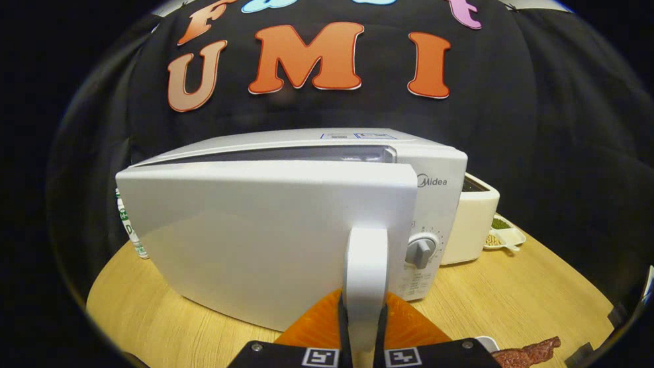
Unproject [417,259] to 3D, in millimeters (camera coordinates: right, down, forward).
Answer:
(90, 88, 194)

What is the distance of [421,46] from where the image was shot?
0.507 metres

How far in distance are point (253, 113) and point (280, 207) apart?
60.0cm

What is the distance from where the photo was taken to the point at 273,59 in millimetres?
553

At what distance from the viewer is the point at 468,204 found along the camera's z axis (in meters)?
0.267

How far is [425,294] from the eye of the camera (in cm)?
23.5

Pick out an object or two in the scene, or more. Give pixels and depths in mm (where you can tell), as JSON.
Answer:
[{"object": "food", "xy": [528, 355]}, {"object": "wall", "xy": [559, 128]}, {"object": "appliance", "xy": [476, 217], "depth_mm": 273}, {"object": "microwave", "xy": [326, 154], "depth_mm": 186}, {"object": "knob", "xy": [421, 250], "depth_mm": 187}, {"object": "handle", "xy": [367, 267], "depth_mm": 99}]

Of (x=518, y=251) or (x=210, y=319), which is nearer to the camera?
(x=210, y=319)

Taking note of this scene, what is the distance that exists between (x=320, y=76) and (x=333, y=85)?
0.050m

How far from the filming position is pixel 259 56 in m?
0.550

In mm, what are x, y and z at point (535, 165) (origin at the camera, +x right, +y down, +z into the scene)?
(870, -125, 597)

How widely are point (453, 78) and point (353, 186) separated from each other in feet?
2.300

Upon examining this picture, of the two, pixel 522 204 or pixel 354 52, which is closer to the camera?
pixel 354 52

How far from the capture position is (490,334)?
0.501ft

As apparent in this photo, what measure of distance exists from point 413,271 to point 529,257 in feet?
1.116

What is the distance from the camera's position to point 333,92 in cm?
58.8

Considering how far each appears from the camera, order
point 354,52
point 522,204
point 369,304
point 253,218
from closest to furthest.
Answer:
point 369,304 → point 253,218 → point 354,52 → point 522,204

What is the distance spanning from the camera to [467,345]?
4.7cm
